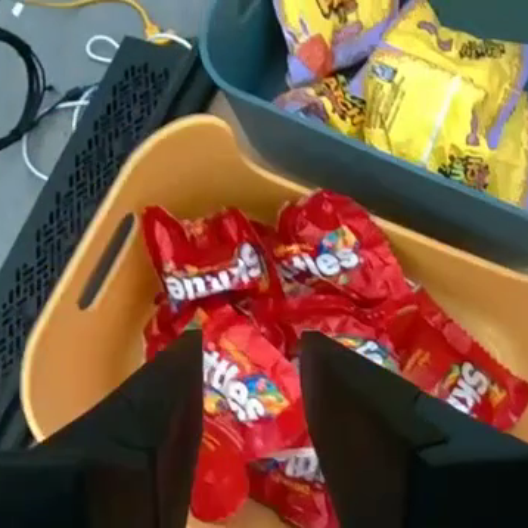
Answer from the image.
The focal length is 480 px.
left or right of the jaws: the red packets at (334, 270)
Hmm, right.
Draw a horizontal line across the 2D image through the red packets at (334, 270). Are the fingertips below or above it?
The fingertips appear below the red packets at (334, 270) in the 2D image.
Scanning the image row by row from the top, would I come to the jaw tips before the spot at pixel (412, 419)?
Yes.
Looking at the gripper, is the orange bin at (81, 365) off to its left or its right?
The answer is left.
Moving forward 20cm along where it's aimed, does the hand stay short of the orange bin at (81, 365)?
No.
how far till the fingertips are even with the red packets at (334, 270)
10.2cm forward.
